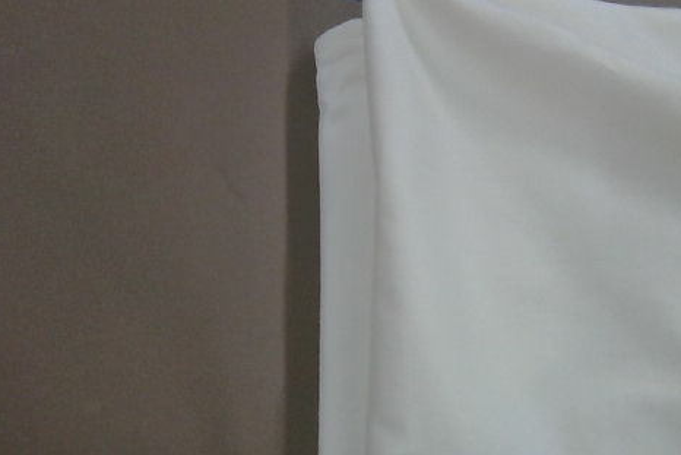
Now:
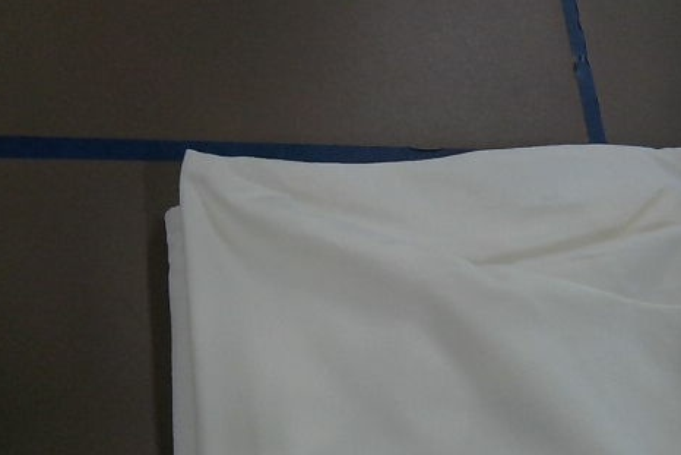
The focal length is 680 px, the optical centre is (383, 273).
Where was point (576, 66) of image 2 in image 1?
out of view
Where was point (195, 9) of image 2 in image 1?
out of view
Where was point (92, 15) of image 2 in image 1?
out of view
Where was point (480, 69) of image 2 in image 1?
out of view
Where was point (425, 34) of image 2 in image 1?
out of view
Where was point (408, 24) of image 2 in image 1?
out of view
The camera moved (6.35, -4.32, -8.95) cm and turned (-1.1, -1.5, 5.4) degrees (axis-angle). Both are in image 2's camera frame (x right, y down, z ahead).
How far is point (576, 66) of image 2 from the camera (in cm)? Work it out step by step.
Same point in image 1: out of view, so can't triangulate
Depth ≈ 37.2 cm
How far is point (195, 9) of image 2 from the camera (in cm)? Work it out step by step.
Same point in image 1: out of view, so can't triangulate
Depth ≈ 32.6 cm
